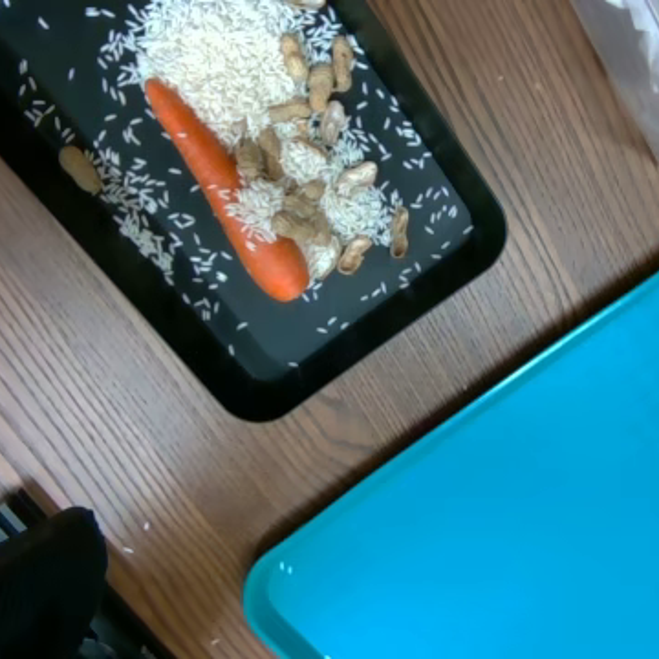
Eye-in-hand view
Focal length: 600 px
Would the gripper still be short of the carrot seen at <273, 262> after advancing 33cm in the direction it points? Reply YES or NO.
NO
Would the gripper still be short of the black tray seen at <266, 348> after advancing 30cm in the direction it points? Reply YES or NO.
NO
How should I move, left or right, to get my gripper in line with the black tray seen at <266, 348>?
Left
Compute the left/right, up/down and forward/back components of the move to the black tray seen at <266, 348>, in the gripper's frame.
Left 7.4cm, then down 9.7cm, then forward 25.0cm
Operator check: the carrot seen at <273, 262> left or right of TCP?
Left
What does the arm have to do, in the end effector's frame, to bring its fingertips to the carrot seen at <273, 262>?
Left 6.2cm, then down 3.7cm, then forward 23.6cm
